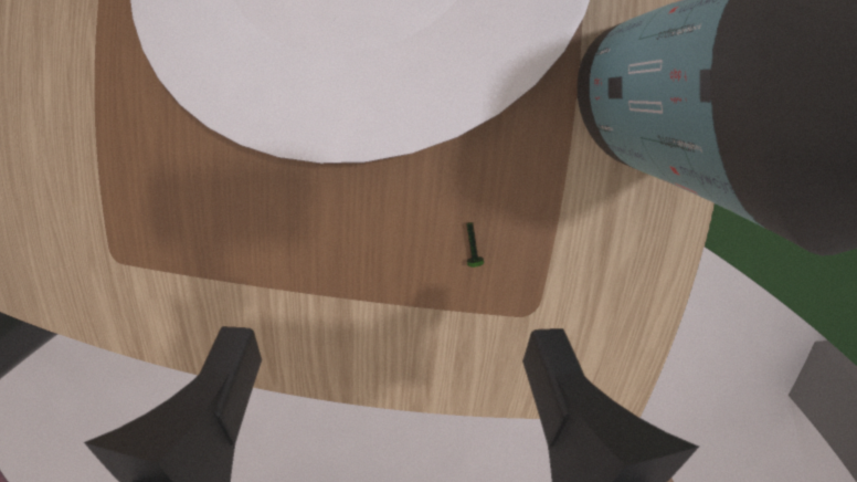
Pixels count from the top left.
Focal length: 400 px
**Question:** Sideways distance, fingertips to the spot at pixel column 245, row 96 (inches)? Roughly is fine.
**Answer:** Left by 2 in

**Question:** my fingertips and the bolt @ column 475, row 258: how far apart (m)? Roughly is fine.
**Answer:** 0.07 m

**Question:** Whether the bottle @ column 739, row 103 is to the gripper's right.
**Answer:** Yes

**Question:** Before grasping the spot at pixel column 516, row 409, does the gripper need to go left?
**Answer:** No

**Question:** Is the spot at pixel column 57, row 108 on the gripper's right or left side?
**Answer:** Left

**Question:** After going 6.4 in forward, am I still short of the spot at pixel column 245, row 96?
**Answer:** No

